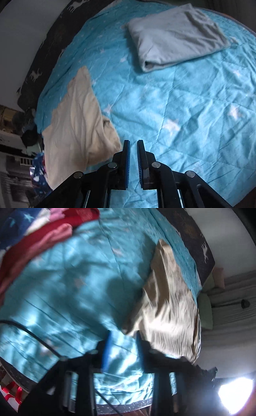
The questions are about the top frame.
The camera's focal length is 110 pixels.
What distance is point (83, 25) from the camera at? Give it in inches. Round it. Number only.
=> 26
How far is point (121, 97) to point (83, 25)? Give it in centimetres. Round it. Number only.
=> 84
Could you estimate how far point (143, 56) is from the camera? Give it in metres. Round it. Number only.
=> 0.17
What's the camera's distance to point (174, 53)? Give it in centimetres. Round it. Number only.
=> 16
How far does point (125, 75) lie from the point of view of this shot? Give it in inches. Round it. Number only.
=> 9
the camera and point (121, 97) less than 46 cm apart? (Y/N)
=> Y.
